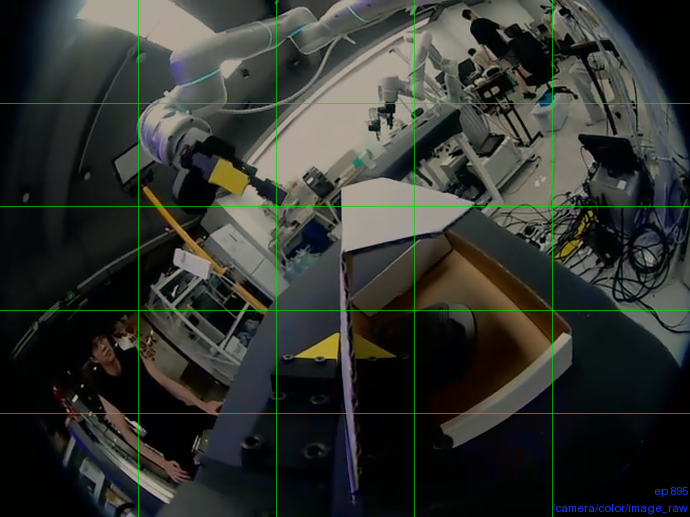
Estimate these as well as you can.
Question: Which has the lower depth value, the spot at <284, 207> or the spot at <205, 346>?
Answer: the spot at <205, 346>

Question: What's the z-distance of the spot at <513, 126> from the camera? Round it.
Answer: about 1.4 meters

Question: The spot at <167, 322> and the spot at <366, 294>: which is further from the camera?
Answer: the spot at <167, 322>

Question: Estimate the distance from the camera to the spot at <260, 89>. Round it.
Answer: about 3.5 meters

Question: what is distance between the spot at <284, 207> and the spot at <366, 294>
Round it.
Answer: about 5.1 meters

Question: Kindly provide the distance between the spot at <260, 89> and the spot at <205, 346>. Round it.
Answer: about 4.7 meters

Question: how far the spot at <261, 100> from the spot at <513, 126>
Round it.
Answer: about 4.5 meters

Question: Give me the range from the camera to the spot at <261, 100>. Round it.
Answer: about 3.7 meters

